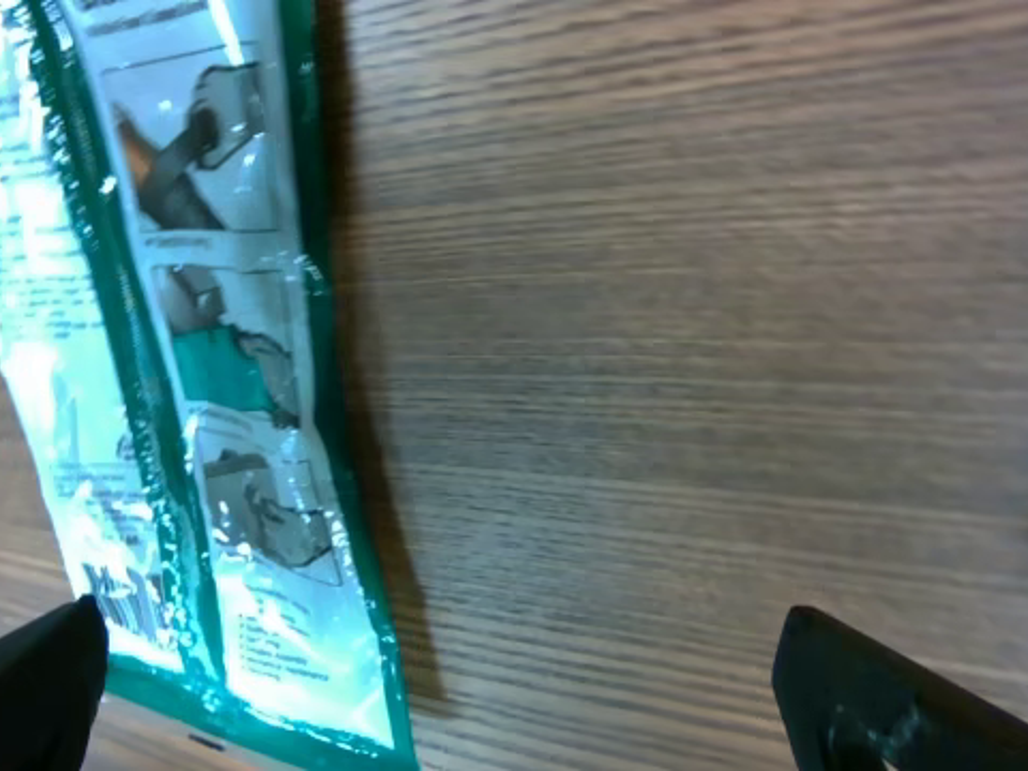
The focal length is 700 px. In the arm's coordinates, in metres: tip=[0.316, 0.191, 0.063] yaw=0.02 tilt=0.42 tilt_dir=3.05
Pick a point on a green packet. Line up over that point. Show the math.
Green packet: pixel (121, 108)
Where the gripper would land: (574, 424)
Offset right in the image: about -0.111 m
Offset up in the image: about 0.067 m
Image right, in the arm's axes = (cos(yaw), sin(yaw)) = (cos(0.02), sin(0.02)) = (1.000, 0.020)
Image up, in the arm's axes = (-sin(yaw), cos(yaw)) = (-0.020, 1.000)
Move = offset right * image right + offset up * image up = -0.111 * (1.000, 0.020) + 0.067 * (-0.020, 1.000) = (-0.112, 0.065) m
New position = tip + move = (0.316, 0.191) + (-0.112, 0.065) = (0.204, 0.256) m
Distance to move = sqrt((-0.112)^2 + 0.065^2) = 0.129 m
Lined up before moving (within 0.02 m)? 0.129 >= 0.02, so no
